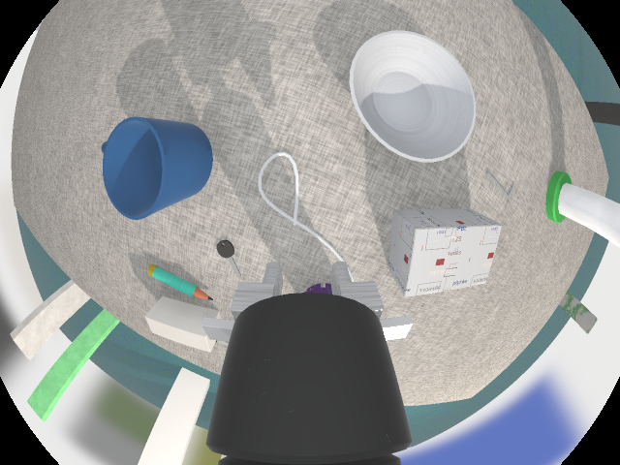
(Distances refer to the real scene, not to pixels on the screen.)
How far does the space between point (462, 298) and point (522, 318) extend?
277mm

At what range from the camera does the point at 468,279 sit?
0.174m

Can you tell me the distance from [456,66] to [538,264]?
1.267ft

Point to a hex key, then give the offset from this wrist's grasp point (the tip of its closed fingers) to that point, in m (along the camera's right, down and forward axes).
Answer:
[500,187], offset (0.243, -0.085, 0.047)

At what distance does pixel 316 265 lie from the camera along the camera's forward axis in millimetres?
237

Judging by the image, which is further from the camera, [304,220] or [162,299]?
[162,299]

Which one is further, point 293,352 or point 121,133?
point 121,133

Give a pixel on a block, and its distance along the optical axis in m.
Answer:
(181, 323), 0.231 m

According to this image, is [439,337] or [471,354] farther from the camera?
[471,354]

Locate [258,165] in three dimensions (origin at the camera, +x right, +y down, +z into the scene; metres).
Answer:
(-0.051, -0.066, 0.198)

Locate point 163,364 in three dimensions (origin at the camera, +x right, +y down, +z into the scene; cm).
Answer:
(-142.0, 127.9, 142.9)

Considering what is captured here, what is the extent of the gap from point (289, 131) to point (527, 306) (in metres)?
0.569

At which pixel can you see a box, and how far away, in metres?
[441, 249], 0.162 metres

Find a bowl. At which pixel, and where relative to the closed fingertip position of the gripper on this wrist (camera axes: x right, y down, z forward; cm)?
(413,96), offset (10.4, -16.2, 2.1)

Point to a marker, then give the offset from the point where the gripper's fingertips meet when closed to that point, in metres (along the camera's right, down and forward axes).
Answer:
[176,282], offset (-0.175, 0.039, 0.097)

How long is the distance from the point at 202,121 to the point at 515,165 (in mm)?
388

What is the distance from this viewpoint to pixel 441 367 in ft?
1.062

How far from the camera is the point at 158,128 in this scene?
11.6 centimetres

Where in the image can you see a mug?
(142, 165)

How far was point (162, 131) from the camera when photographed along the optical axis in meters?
0.119

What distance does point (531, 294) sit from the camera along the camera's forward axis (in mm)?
259

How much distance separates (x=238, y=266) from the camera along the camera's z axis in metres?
0.241

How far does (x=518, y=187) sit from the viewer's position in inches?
7.44
